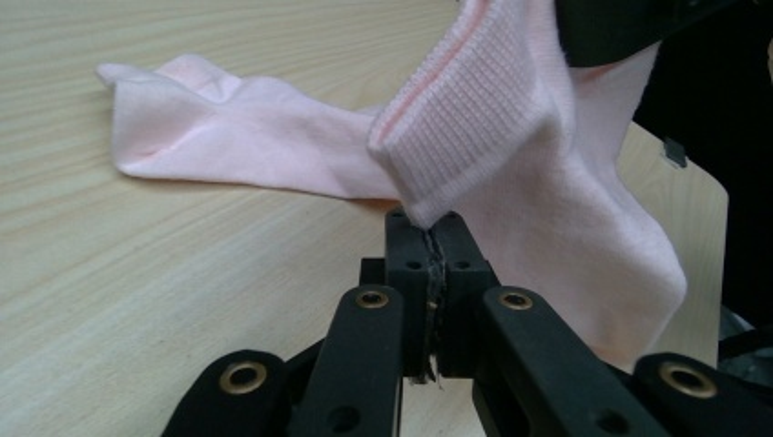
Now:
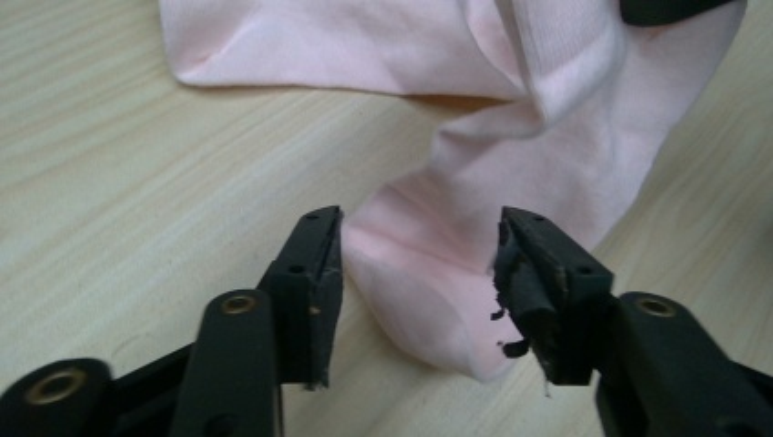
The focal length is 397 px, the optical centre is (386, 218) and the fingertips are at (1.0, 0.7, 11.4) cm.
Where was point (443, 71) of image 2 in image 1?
[384, 178]
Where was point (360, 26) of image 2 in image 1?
[308, 137]
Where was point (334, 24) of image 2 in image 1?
[284, 133]
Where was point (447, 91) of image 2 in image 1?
[388, 196]
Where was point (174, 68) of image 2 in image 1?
[117, 159]
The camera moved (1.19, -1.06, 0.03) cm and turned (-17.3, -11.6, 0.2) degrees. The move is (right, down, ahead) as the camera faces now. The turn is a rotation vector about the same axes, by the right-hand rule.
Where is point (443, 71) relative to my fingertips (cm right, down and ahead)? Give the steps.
Match in image 1: (384, 178)
Lens distortion: small
Without the rotation = (384, 178) rotated by (17.3, 11.6, -0.2) degrees = (469, 46)
Disparity in x = 469 - 443 = 26 px
Pixels from centre = 469 - 386 = 83 px
Depth = (focal length * move right - pixels from centre * move ahead) / disparity = (397 * 1.19 - 83 * 0.03) / 26 = (472.43 - 2.49) / 26 = 469.94 / 26 = 18.1 cm
Right of the camera = (x - centre x) * depth / focal length = (443 - 386) * 18.1 / 397 = 2.6 cm
Down from the camera = (y - centre y) * depth / focal length = (71 - 218) * 18.1 / 397 = -6.7 cm
From the fingertips = (right, down, depth) - fingertips = (2.6, -6.7, 18.1) - (1.0, 0.7, 11.4) = (1.6, -7.4, 6.7) cm
Is that point where the fingertips would close? no
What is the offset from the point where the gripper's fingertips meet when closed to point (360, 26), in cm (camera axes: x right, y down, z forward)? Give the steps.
Match in image 1: (308, 137)
Lens distortion: small
Without the rotation = (308, 137) rotated by (17.3, 11.6, -0.2) degrees = (385, 3)
Disparity in x = 385 - 360 = 25 px
Pixels from centre = 385 - 386 = -1 px
Depth = (focal length * move right - pixels from centre * move ahead) / disparity = (397 * 1.19 - (-1) * 0.03) / 25 = (472.43 - (-0.03)) / 25 = 472.46 / 25 = 18.9 cm
Right of the camera = (x - centre x) * depth / focal length = (360 - 386) * 18.9 / 397 = -1.2 cm
Down from the camera = (y - centre y) * depth / focal length = (26 - 218) * 18.9 / 397 = -9.1 cm
From the fingertips = (right, down, depth) - fingertips = (-1.2, -9.1, 18.9) - (1.0, 0.7, 11.4) = (-2.2, -9.8, 7.5) cm
Is that point where the fingertips would close? no
